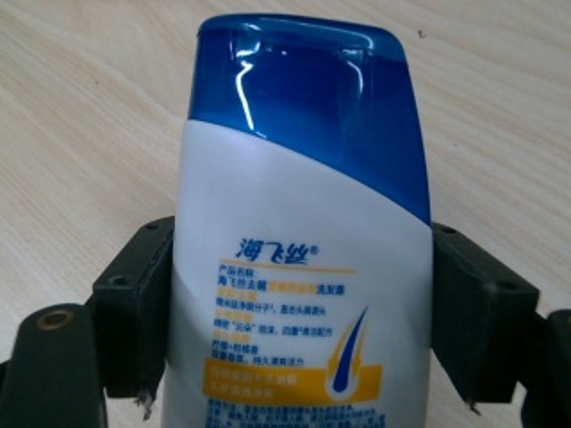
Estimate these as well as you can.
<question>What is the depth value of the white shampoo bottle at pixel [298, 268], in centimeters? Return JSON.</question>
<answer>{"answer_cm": 7.1}</answer>
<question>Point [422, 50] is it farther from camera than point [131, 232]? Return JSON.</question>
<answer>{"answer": true}</answer>
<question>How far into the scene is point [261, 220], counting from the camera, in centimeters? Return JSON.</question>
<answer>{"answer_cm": 7.2}</answer>
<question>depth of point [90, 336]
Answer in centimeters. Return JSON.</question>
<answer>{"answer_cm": 5.9}</answer>
